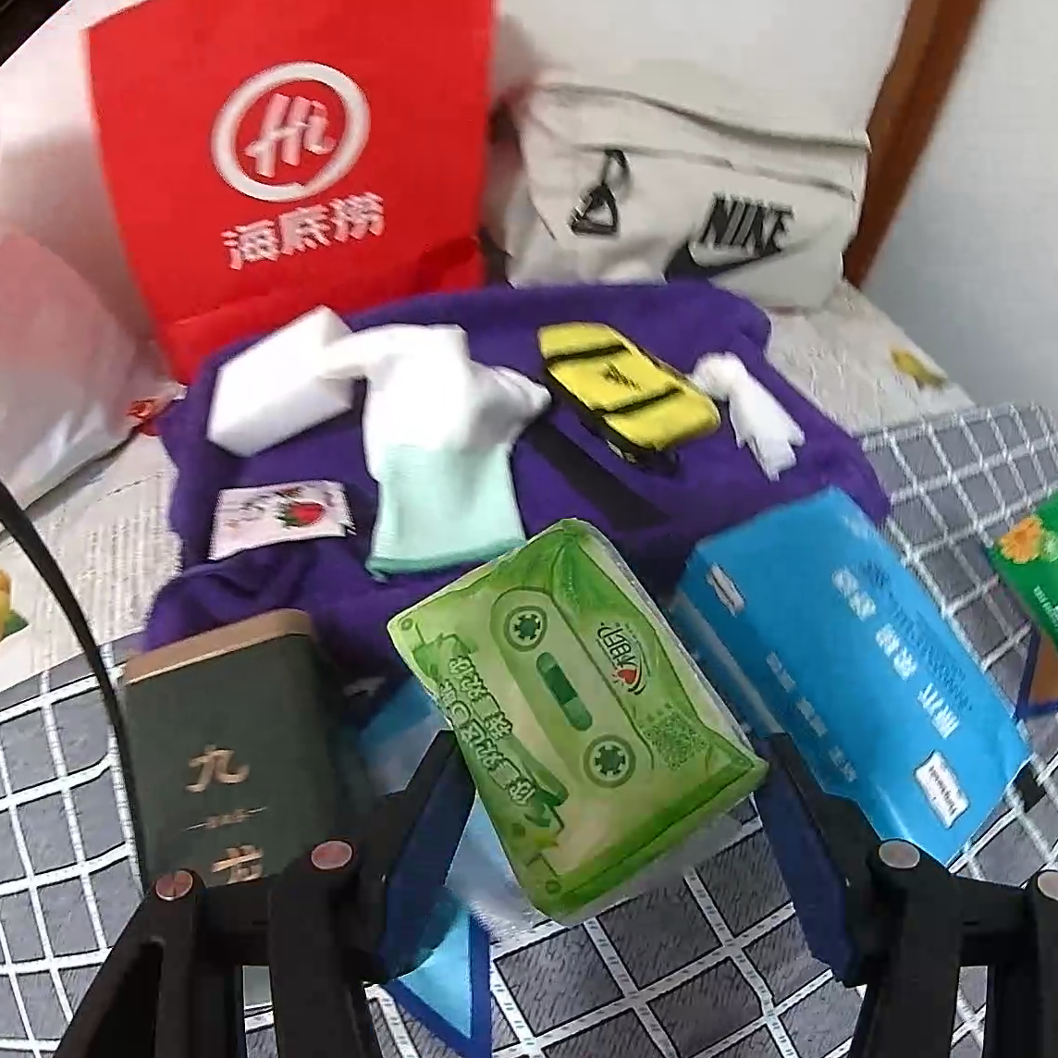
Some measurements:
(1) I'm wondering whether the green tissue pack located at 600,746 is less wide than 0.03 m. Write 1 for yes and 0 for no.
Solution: 0
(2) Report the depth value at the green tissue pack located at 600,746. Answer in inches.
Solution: The camera is 3.9 in from the green tissue pack located at 600,746.
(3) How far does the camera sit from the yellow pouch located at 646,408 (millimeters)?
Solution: Roughly 288 mm from the viewpoint.
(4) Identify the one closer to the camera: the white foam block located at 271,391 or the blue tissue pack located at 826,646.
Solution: It's the blue tissue pack.
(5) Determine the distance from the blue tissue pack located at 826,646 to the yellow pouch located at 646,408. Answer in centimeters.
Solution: They're about 16.0 cm apart.
